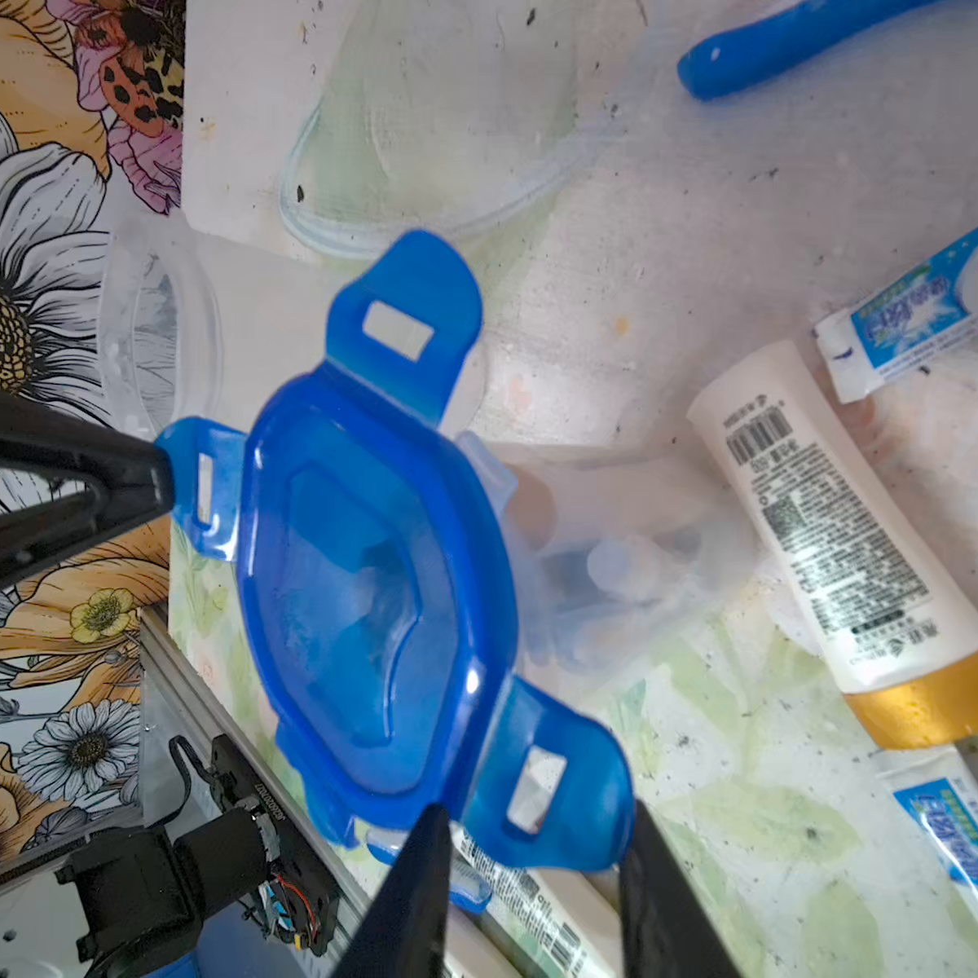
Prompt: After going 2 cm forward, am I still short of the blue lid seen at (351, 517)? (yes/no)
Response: Yes.

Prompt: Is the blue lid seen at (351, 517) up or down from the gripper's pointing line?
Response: up

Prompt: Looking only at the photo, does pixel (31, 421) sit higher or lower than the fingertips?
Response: Higher.

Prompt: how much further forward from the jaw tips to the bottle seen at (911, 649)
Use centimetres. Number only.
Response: 6.2

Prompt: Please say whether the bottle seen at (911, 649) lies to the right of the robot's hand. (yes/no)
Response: Yes.

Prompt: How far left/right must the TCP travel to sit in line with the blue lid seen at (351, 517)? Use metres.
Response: 0.037 left

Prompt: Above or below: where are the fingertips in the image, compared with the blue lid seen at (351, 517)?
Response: Below.

